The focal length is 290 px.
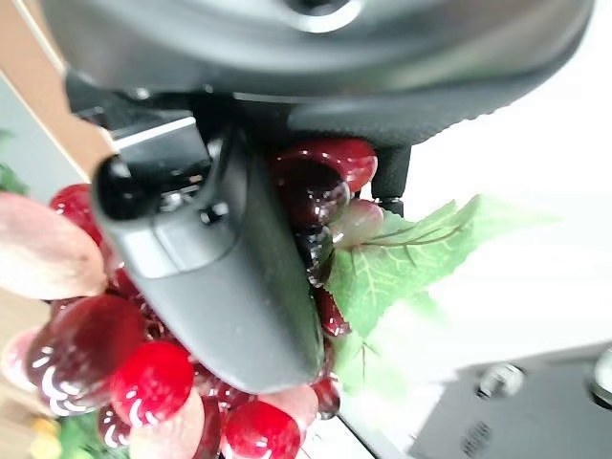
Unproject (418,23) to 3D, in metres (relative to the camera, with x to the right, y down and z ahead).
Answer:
(0.016, -0.031, 0.042)

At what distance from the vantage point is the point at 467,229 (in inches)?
4.26

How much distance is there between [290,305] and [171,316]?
0.095 ft

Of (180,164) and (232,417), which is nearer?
(180,164)

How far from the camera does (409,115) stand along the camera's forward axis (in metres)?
0.06

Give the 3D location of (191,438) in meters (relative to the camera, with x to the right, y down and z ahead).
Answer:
(-0.036, 0.063, 0.091)

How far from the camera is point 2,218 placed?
6.3 cm

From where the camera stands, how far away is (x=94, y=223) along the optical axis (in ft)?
0.29

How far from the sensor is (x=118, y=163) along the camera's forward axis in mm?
56

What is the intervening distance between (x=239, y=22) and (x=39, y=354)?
95mm

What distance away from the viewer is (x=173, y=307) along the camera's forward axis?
62 millimetres

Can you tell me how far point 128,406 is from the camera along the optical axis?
84 millimetres

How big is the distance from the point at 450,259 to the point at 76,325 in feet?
0.40

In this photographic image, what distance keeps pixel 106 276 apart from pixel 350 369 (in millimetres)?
100

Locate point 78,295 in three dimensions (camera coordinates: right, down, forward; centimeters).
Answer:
(-6.8, 1.7, 8.6)

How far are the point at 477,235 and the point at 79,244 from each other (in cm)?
12.8

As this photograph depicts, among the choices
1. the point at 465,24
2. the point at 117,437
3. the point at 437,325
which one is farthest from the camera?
the point at 437,325

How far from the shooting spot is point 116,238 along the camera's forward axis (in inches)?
2.00

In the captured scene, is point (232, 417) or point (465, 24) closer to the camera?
point (465, 24)

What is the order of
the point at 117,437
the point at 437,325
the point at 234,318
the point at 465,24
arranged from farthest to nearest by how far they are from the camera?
the point at 437,325, the point at 117,437, the point at 234,318, the point at 465,24

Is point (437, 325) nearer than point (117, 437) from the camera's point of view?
No

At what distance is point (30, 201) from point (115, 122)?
0.128 feet

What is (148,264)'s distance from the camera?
0.06m
